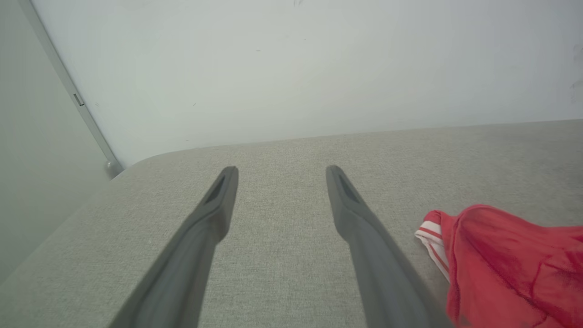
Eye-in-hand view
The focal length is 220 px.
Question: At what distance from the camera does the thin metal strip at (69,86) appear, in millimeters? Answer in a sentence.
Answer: The distance between the lens and the thin metal strip at (69,86) is 611mm.

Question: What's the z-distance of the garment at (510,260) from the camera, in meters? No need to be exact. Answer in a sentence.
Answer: The z-distance from the camera to the garment at (510,260) is 0.15m.

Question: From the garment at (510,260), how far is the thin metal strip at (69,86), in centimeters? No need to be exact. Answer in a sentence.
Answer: The distance of the garment at (510,260) from the thin metal strip at (69,86) is about 97cm.

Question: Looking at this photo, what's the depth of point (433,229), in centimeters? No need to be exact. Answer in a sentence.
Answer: Point (433,229) sits 21cm from the camera.

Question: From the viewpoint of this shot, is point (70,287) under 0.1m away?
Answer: No

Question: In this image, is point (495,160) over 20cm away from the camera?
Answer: Yes

